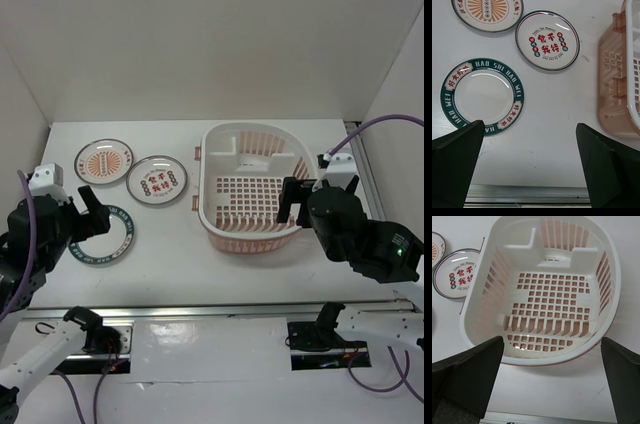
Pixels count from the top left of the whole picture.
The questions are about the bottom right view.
[INFO] left or right from the gripper to the oval pink-cream dish rack at [513, 231]: left
[INFO] gripper approach offset of the oval pink-cream dish rack at [513, 231]: 419 millimetres
